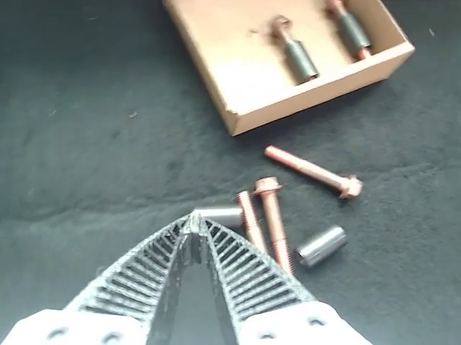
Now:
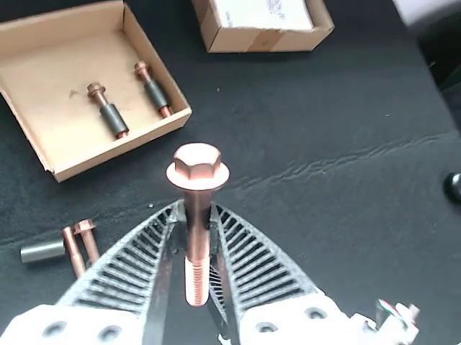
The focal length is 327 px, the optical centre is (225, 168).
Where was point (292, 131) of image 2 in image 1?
out of view
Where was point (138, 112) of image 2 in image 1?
[329, 56]
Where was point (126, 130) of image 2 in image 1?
[315, 75]
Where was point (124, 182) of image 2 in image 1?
[310, 143]
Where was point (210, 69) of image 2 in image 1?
out of view
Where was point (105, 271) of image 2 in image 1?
on the gripper
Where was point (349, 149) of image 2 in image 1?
out of view
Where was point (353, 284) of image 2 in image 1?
out of view
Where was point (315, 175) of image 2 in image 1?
out of view
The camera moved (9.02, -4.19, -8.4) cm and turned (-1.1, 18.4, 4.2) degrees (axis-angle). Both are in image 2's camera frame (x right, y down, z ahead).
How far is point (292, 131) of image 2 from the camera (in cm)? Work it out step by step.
Same point in image 1: out of view, so can't triangulate
Depth ~ 47.4 cm
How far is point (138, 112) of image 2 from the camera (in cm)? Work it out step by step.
Same point in image 1: (329, 56)
Lens distortion: small
With the camera's turn undone = (329, 56) rotated by (1.1, -18.4, -4.2) degrees = (213, 51)
Disparity in x = 213 - 138 = 75 px
Pixels from centre = 213 - 225 = -12 px
Depth = (focal length * move right - pixels from centre * move ahead) / disparity = (327 * 9.02 - (-12) * (-8.4)) / 75 = (2949.54 - 100.8) / 75 = 2848.74 / 75 = 38.0 cm
